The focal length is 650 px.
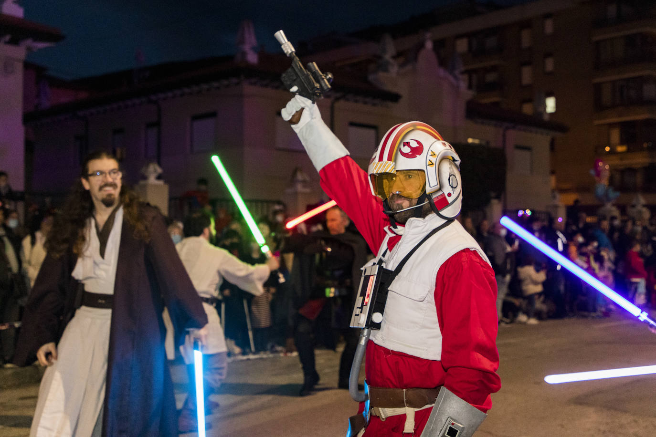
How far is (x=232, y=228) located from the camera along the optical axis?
1059cm

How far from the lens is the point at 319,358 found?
9.87 metres

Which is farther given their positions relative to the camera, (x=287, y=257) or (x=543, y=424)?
(x=287, y=257)

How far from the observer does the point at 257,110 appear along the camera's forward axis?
2148cm

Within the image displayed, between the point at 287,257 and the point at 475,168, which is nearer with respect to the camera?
the point at 287,257

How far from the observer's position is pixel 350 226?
8.73 metres

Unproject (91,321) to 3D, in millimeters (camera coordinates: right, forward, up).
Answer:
(-1580, 4371, -690)

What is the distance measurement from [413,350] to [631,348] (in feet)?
29.5

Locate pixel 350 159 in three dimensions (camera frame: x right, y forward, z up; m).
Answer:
(0.12, 3.38, 0.30)

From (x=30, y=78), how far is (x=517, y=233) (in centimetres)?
3337

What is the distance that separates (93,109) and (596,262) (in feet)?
64.8

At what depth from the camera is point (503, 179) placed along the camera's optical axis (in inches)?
1143

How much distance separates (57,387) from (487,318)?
9.87 feet

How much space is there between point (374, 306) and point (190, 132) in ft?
70.4

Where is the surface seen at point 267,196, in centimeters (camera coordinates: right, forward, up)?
(-203, 2188, 73)

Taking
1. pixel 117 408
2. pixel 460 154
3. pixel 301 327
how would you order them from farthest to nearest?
pixel 460 154, pixel 301 327, pixel 117 408

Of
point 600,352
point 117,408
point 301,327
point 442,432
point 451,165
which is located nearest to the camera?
point 442,432

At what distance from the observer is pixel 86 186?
182 inches

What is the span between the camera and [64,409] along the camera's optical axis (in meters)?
4.15

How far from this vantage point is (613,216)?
21.1 m

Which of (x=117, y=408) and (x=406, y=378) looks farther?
(x=117, y=408)

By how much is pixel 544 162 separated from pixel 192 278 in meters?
29.9

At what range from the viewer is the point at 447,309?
2477mm
